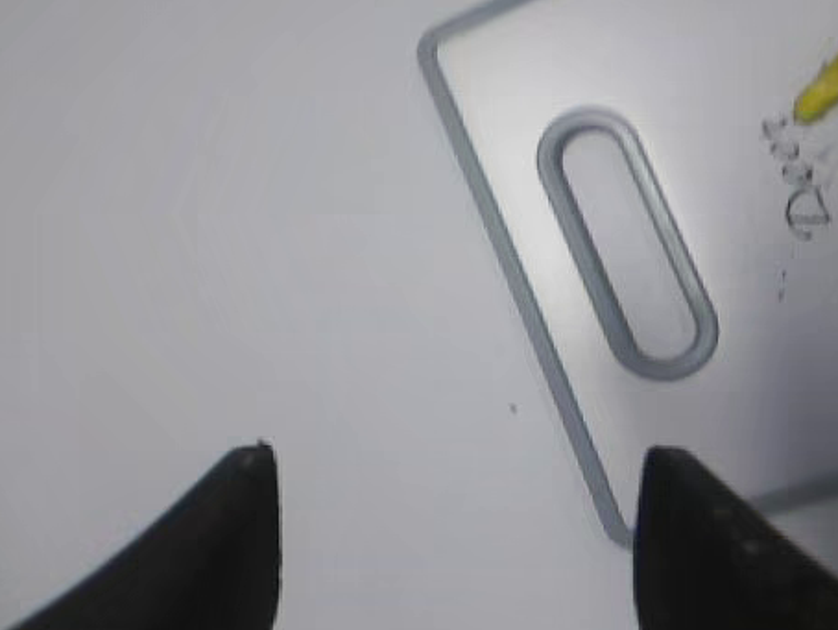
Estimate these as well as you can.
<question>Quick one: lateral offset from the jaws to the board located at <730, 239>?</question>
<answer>10.4 cm to the right</answer>
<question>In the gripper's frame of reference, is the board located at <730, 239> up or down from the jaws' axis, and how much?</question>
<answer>3.2 cm down</answer>
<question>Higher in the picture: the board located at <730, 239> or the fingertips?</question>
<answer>the board located at <730, 239></answer>
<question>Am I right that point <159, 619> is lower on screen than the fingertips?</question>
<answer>yes</answer>
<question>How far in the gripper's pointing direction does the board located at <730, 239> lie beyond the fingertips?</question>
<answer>21.8 cm</answer>
